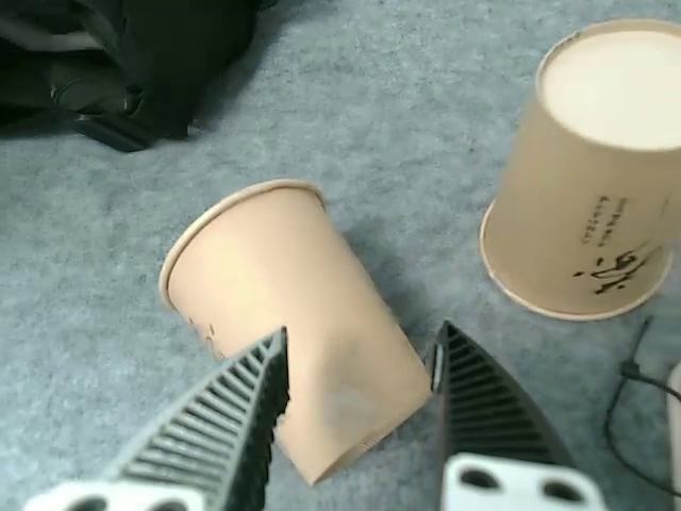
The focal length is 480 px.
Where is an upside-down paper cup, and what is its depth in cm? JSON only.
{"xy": [595, 169], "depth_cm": 13.7}
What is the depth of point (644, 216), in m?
0.15
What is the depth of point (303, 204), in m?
0.18
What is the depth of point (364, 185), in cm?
25.5
